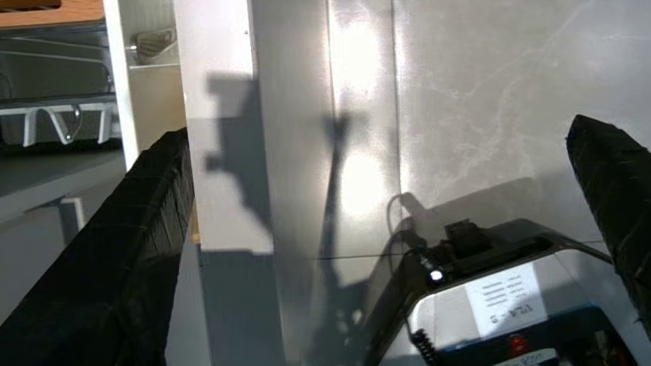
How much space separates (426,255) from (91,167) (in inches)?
18.57

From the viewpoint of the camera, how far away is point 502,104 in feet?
2.62

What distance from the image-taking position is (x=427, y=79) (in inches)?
31.20

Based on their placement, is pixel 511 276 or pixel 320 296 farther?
pixel 320 296

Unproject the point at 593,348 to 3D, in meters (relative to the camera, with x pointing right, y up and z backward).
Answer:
(0.411, -0.253, -0.722)

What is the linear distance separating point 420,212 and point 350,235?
13.3 centimetres

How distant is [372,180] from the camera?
32.87 inches

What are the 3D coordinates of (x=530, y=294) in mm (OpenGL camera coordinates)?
(289, -157, -669)

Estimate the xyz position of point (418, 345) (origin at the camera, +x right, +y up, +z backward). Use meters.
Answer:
(0.130, -0.229, -0.678)

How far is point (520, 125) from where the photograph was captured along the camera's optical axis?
2.650ft

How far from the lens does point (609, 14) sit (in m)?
0.76

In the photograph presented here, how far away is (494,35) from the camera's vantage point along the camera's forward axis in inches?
30.35

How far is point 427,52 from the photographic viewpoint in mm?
782

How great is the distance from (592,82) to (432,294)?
0.46m

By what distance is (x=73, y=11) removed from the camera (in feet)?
1.11

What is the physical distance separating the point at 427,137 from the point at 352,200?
17.0cm

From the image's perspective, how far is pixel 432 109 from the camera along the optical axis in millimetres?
804

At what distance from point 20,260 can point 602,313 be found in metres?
0.71

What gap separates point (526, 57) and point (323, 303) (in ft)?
1.90
